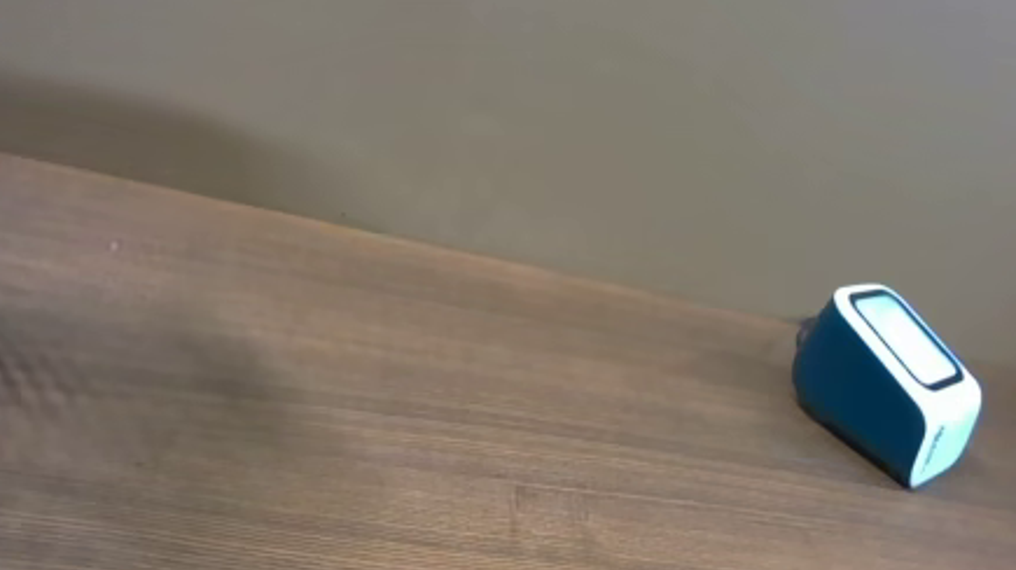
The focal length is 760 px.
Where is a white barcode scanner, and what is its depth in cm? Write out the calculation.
Location: (884, 386)
Endpoints: (814, 318), (962, 455)
Apparent span = sqrt((962 - 814)^2 + (455 - 318)^2) = 202 px
True span ≈ 13.4 cm
Depth = focal length * true span / apparent span = 760 * 13.4 / 202 = 50.4 cm
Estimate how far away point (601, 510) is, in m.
0.388
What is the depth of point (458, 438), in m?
0.407
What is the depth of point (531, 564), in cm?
34.2
